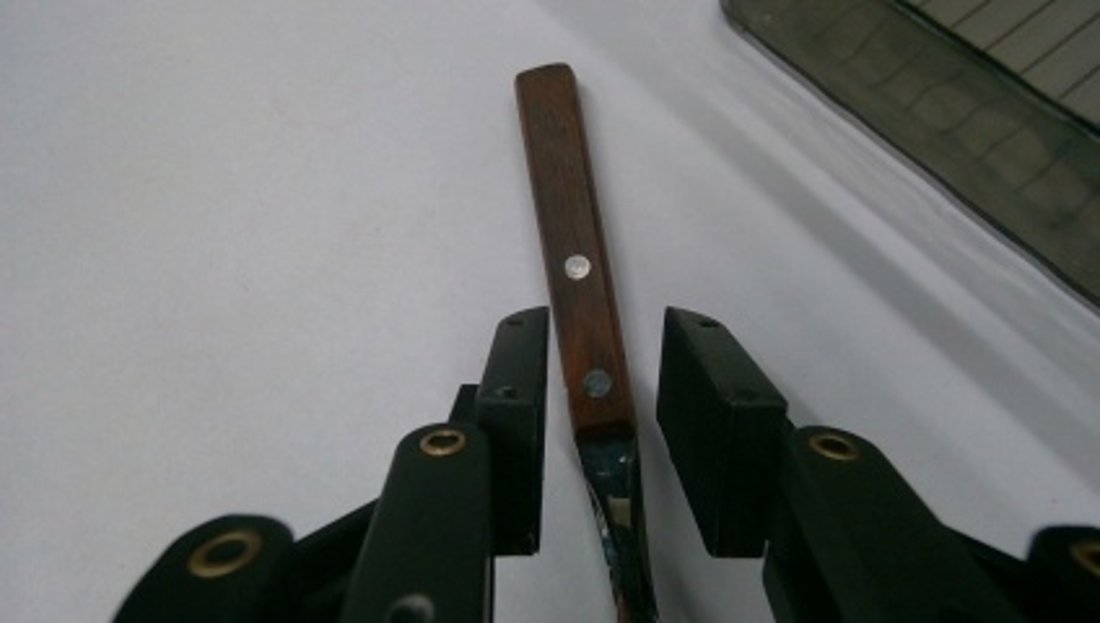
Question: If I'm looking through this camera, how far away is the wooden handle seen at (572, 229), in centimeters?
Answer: 11.4

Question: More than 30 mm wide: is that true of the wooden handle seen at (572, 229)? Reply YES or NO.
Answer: NO.

